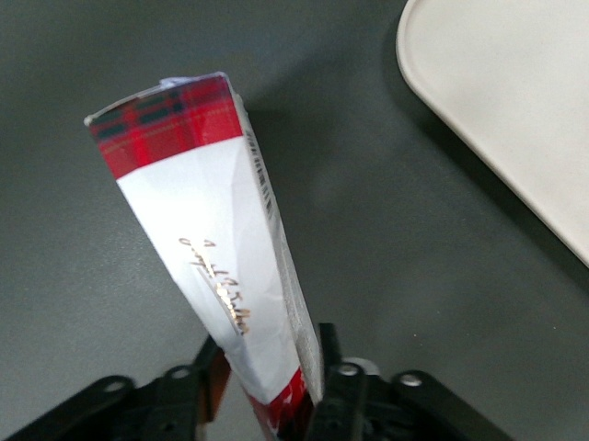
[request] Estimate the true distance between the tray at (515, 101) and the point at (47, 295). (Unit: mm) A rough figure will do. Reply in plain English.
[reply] Around 288 mm, point to point.
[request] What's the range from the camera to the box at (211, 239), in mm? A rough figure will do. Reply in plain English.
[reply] 95 mm, roughly.
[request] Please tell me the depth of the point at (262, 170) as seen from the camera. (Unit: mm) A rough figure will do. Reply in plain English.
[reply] Approximately 136 mm.
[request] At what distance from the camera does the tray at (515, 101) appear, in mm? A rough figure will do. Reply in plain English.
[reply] 194 mm.
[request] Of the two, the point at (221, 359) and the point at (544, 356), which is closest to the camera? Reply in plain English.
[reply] The nearer one is the point at (221, 359).
